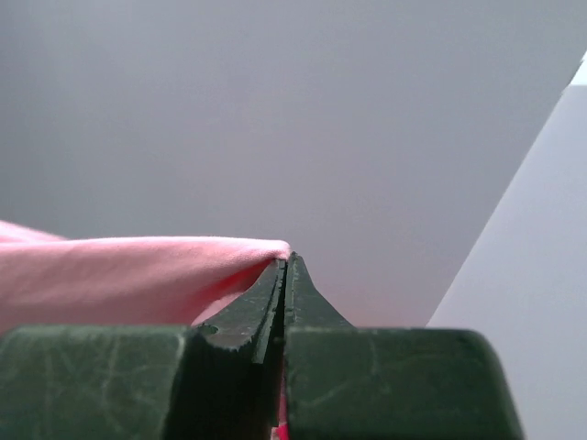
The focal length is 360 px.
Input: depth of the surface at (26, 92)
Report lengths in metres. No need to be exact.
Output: approx. 0.84 metres
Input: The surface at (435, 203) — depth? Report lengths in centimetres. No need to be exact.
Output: approx. 74 centimetres
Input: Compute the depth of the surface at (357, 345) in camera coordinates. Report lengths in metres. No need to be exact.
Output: approx. 0.03 metres
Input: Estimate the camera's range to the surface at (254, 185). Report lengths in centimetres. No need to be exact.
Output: approx. 80 centimetres
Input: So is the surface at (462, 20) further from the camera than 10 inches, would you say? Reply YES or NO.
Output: YES
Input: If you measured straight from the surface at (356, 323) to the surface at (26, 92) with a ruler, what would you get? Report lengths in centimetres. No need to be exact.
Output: approx. 95 centimetres
